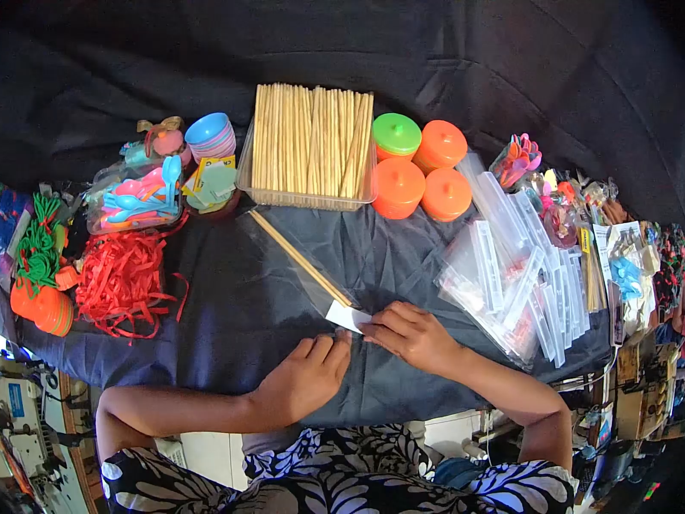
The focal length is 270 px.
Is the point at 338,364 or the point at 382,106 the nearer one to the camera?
the point at 338,364

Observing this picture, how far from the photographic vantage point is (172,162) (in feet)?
1.101

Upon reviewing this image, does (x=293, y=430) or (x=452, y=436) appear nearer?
(x=293, y=430)

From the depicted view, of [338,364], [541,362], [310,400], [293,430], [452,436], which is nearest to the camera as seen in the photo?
[310,400]

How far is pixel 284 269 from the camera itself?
0.361m

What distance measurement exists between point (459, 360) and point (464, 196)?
245mm

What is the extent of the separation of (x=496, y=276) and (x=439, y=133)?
9.85 inches

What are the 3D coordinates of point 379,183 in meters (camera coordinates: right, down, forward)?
(0.053, -0.106, 0.370)

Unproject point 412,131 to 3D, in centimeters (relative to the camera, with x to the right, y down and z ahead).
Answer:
(11.3, -19.9, 37.8)

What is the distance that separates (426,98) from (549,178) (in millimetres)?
376

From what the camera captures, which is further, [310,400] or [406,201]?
[406,201]

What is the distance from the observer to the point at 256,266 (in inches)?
13.94

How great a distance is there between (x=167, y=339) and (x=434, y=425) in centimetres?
108.2

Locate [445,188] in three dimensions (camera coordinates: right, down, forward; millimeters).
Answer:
(160, -106, 379)

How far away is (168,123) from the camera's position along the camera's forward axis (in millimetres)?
308

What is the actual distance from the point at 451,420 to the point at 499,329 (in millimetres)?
869

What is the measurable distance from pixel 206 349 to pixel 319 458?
24.7cm

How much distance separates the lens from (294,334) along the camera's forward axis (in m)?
0.337

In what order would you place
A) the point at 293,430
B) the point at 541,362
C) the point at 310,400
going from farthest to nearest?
1. the point at 293,430
2. the point at 541,362
3. the point at 310,400

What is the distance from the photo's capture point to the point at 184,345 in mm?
299

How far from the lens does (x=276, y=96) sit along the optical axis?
13.76 inches

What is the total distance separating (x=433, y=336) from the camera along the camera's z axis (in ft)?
0.956

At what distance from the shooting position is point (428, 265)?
38.6 cm
